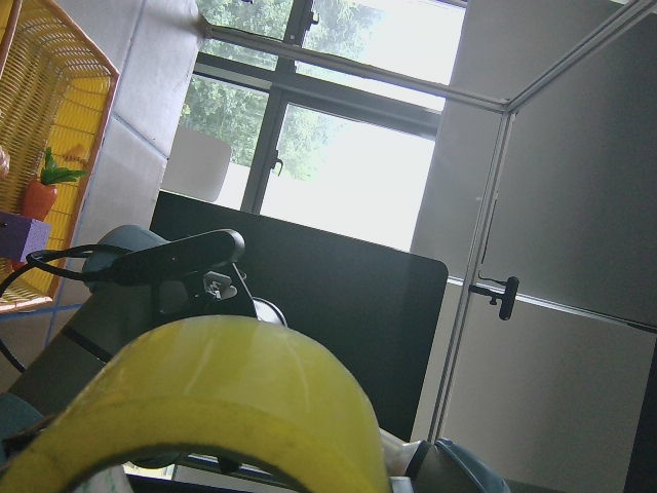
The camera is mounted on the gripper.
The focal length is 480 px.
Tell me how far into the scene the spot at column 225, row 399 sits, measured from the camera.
112 mm

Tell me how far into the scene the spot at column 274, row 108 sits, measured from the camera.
2835 mm

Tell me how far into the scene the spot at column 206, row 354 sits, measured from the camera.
131 mm

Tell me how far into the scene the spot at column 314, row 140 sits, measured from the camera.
2814 mm

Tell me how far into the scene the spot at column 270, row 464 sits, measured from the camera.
110 mm

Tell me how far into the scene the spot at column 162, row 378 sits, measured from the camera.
119 mm

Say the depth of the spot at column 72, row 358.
393 mm

